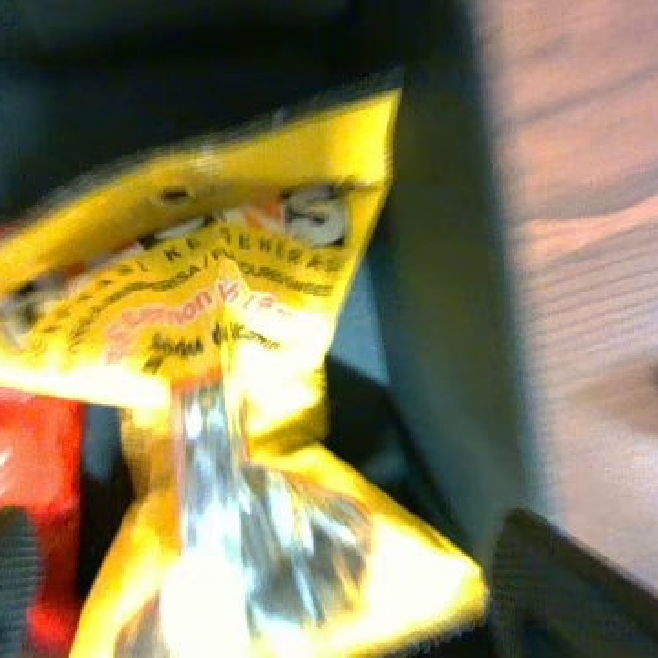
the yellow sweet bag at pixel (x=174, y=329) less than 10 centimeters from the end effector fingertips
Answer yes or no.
Yes.
